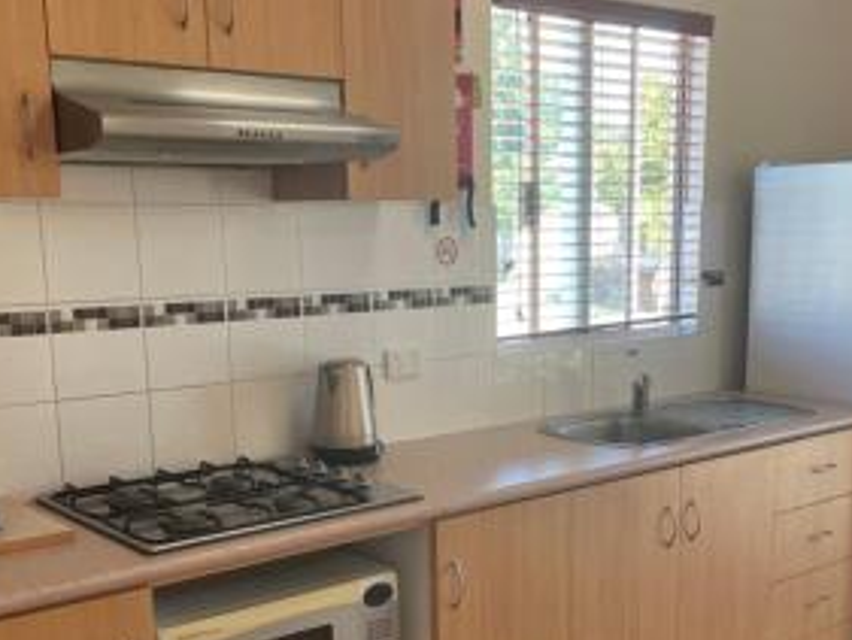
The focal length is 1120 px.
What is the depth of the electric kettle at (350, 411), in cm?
257.2
